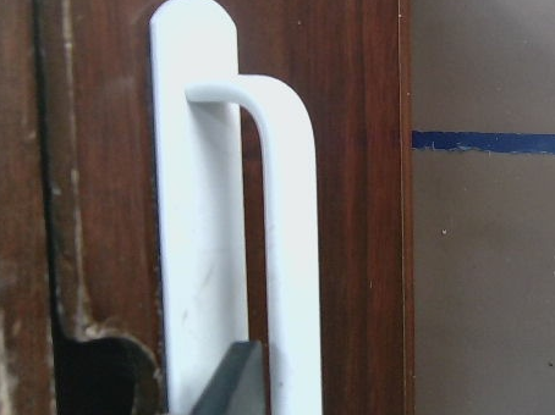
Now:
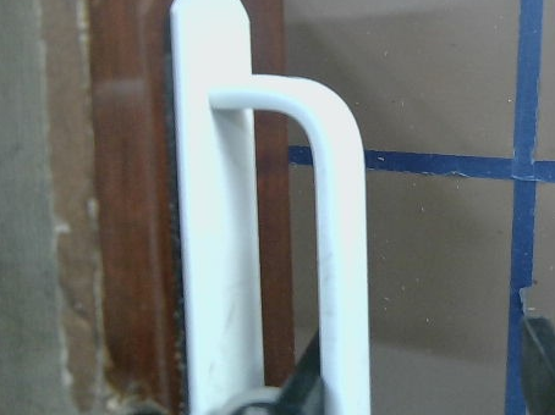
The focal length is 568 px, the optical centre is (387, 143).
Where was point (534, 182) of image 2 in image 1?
out of view
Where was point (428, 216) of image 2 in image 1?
out of view
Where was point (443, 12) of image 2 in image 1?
out of view
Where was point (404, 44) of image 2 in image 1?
out of view
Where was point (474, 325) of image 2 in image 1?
out of view
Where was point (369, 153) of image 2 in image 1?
out of view
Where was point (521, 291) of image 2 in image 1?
out of view
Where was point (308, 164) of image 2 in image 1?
[505, 152]
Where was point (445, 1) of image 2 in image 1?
out of view
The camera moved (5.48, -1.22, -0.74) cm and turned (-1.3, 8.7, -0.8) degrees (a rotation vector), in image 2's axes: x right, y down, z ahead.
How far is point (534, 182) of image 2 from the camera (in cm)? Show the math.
In image 1: out of view, so can't triangulate
Depth by eye ≈ 25.4 cm
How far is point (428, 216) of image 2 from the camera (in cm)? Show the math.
In image 1: out of view, so can't triangulate
Depth by eye ≈ 27.1 cm
